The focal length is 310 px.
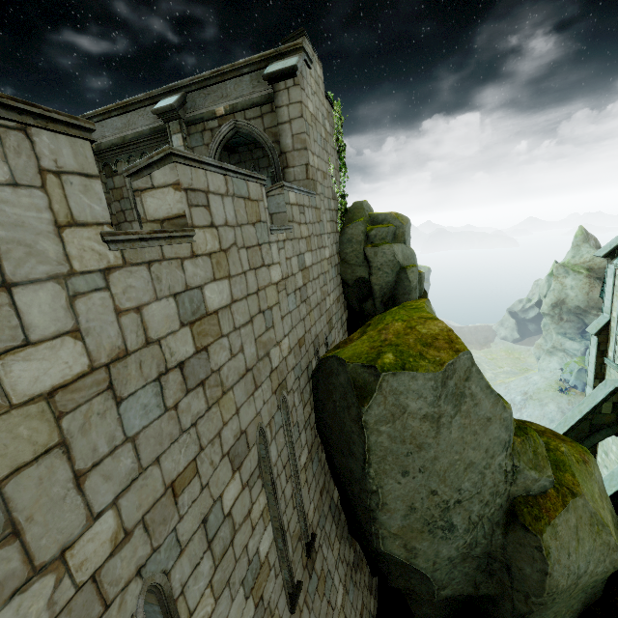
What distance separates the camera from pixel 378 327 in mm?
6547

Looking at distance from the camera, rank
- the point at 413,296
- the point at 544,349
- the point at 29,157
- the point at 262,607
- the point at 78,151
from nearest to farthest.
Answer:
the point at 29,157, the point at 78,151, the point at 262,607, the point at 413,296, the point at 544,349

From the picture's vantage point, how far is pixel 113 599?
2.39 m

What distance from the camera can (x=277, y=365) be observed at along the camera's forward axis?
549 centimetres

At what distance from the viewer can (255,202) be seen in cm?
500

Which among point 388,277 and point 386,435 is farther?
point 388,277

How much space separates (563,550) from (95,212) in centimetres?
918

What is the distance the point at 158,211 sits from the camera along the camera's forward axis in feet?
11.4

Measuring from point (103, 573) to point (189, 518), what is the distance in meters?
0.96

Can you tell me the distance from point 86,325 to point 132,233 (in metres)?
0.89

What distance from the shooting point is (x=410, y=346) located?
548cm

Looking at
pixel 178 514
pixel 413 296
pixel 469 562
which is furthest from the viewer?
pixel 413 296

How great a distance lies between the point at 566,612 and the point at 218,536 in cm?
885

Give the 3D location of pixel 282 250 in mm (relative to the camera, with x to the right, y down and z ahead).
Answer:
(-513, -1129, 5973)

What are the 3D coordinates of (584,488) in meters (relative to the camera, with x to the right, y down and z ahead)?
(6.02, 3.91, 6.74)

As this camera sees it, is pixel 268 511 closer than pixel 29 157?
No

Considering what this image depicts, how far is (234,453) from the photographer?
4.06 m

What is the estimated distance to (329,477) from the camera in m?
8.30

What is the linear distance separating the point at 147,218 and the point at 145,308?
1301mm

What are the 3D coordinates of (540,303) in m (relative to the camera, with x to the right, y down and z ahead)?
(57.02, -1.31, 76.19)

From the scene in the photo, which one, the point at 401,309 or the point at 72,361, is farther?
the point at 401,309

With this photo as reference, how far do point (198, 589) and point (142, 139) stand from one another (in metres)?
10.9

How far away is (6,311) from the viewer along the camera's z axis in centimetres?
185
